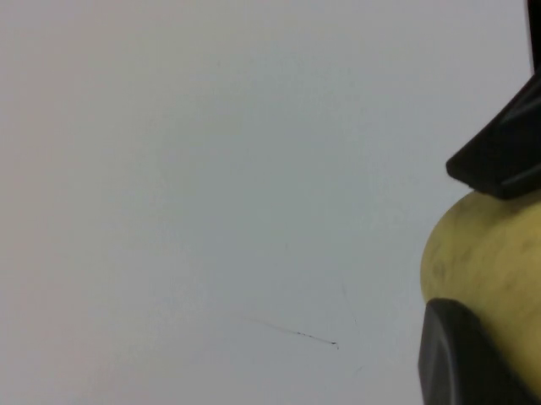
The spot at pixel (447, 350) lies at roughly 0.096m from the camera.
The distance of the spot at pixel (447, 350) from the spot at pixel (276, 111) is about 0.181m.
Measured in 3D, the distance from the spot at pixel (105, 157) to the spot at pixel (461, 379) is 0.212m.
Relative to the camera, the spot at pixel (255, 183) sits at a depth of 0.259m.
The depth at the spot at pixel (105, 157) is 0.255m.
The segment joining the spot at pixel (326, 243) and the spot at pixel (255, 183) has a length of 0.048m.
